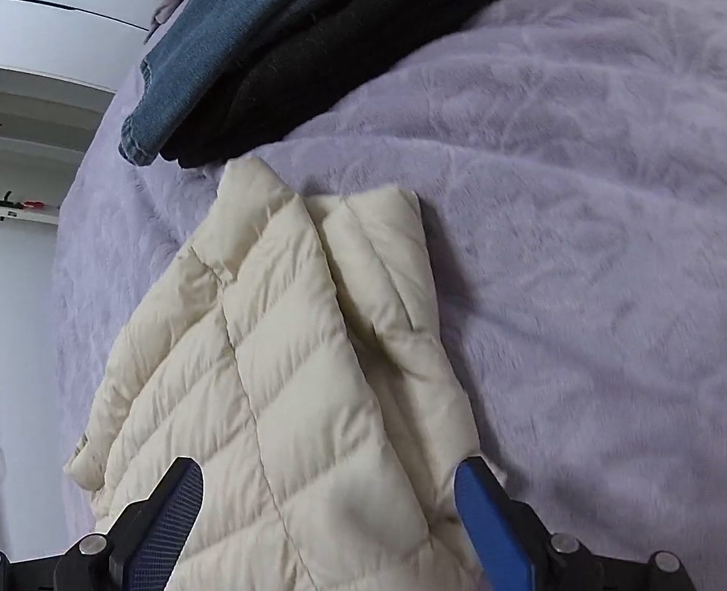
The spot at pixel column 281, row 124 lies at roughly 0.295 meters from the camera.
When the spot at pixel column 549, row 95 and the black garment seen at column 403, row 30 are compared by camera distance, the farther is the black garment seen at column 403, row 30.
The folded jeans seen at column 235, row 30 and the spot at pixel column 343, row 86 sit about 0.096 meters from each other.
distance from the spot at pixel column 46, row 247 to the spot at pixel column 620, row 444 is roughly 2.593 meters
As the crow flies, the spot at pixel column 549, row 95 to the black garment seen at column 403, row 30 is 0.110 meters.
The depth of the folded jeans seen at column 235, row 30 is 0.240 meters.
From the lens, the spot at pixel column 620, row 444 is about 0.119 meters away.
